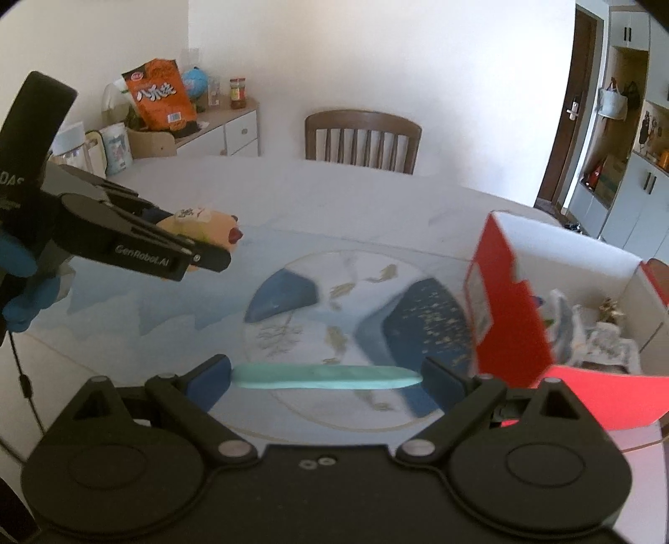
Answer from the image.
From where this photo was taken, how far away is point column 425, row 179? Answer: Roughly 62.7 centimeters.
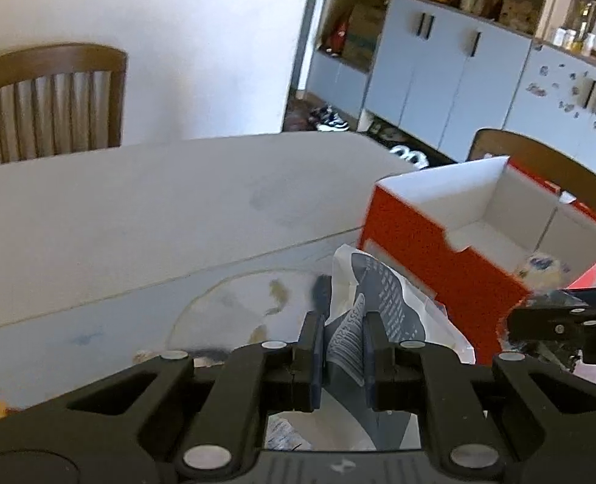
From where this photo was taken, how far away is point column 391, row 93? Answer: Roughly 265.8 centimeters.
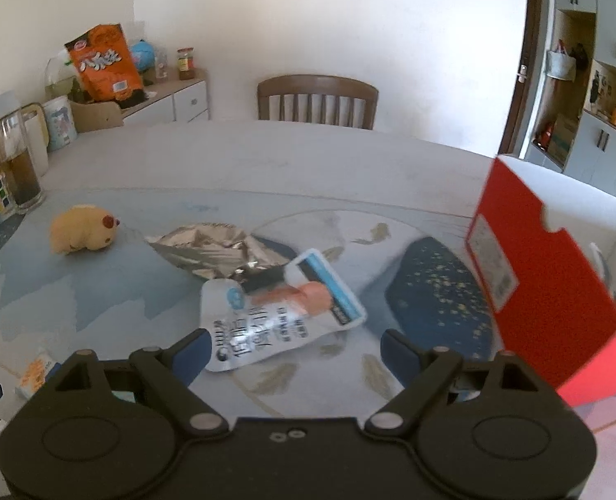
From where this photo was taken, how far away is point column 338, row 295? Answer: Roughly 22.4 centimeters.
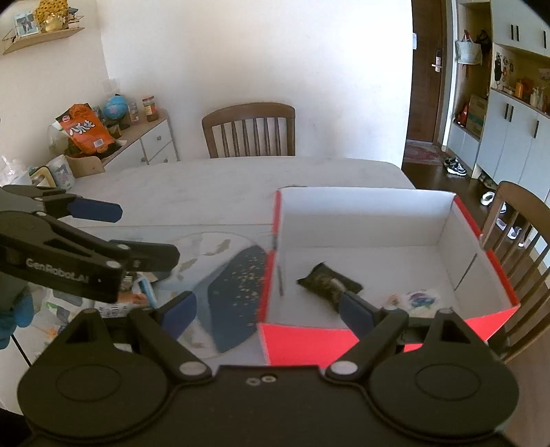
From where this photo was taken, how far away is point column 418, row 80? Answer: Roughly 211.2 centimeters.
